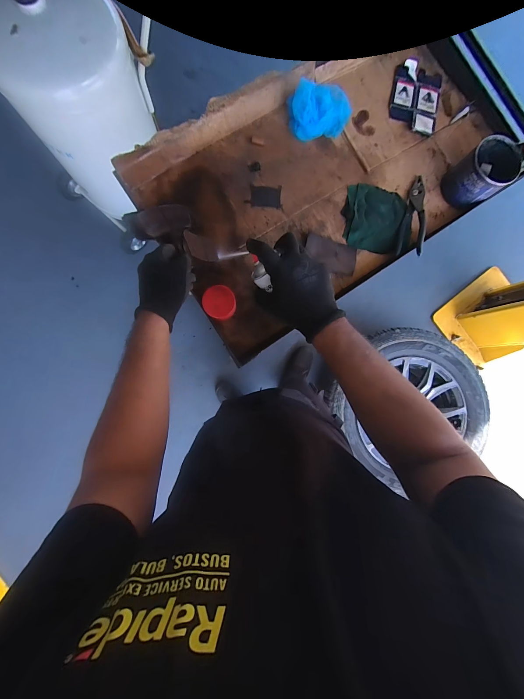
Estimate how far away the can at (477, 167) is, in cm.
59.1
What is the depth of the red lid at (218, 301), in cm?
56.3
